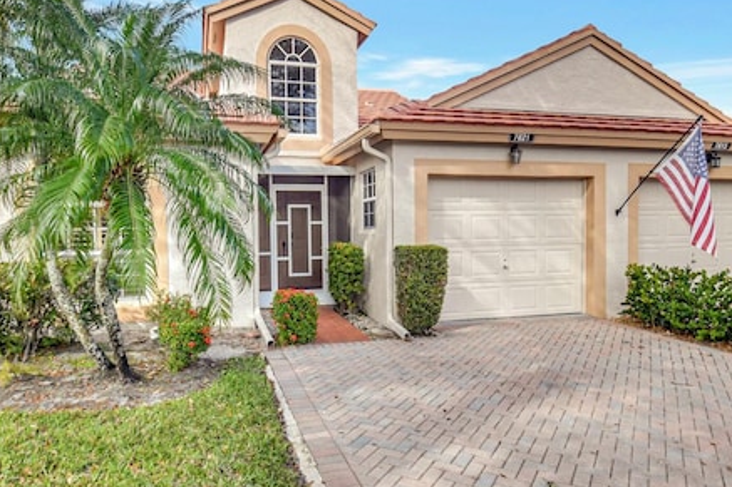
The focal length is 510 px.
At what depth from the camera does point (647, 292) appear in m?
9.65

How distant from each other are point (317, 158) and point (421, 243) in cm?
448

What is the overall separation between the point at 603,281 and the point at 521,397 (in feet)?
18.6

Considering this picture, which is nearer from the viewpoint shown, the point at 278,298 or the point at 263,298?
the point at 278,298

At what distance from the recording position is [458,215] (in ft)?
32.9

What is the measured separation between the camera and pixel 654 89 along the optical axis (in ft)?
38.4

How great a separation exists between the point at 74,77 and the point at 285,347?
4.74 metres

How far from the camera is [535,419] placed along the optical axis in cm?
516

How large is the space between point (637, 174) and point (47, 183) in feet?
34.2

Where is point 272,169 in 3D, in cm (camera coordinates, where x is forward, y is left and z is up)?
(1163, 215, 168)

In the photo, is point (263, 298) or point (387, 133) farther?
point (263, 298)

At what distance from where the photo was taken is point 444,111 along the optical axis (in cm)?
994

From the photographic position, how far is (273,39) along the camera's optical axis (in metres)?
12.6

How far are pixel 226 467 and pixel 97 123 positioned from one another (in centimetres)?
364

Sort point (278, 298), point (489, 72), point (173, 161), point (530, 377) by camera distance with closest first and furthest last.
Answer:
point (173, 161), point (530, 377), point (278, 298), point (489, 72)

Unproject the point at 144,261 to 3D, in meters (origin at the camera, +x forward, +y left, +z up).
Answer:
(5.04, 2.22, -0.18)

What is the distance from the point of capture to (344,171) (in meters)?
11.8

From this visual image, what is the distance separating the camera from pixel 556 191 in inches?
421

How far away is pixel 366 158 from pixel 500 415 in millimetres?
6541

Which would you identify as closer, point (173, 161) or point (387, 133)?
point (173, 161)

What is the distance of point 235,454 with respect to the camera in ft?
14.3

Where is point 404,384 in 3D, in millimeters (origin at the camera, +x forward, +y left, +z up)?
(6258, -465, -1729)

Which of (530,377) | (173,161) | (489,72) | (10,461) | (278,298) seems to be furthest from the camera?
(489,72)
